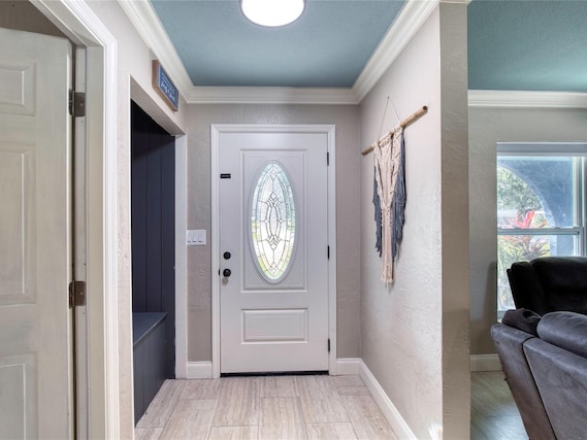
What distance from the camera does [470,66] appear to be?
2270 millimetres

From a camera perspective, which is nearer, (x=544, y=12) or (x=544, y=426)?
(x=544, y=426)

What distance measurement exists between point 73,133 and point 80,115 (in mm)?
77

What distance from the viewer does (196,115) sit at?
2.50 meters

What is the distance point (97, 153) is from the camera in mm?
1196

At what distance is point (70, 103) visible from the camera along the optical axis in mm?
1164

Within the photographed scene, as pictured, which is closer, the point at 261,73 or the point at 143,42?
the point at 143,42

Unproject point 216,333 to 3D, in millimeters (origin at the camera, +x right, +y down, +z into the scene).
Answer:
(-654, 952, 2493)

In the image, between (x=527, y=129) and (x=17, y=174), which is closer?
(x=17, y=174)

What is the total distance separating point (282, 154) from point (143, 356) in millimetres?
1828

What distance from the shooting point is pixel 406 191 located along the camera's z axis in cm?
173

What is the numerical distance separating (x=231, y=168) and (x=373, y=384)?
2005 mm

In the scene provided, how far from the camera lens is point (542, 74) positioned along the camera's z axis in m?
2.45

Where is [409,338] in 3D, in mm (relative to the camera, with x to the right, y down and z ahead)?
(644, 666, 1720)

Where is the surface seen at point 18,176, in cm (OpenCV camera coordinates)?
(-102, -16, 106)

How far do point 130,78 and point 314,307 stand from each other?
2.08 metres

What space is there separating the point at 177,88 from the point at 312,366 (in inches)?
97.8

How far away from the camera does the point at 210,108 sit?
98.7 inches

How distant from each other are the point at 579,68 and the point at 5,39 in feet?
11.5

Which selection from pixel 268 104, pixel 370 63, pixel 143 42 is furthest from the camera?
pixel 268 104

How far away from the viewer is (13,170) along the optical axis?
106 cm

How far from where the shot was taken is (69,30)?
1.09 metres

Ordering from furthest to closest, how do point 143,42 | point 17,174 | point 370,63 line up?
point 370,63
point 143,42
point 17,174
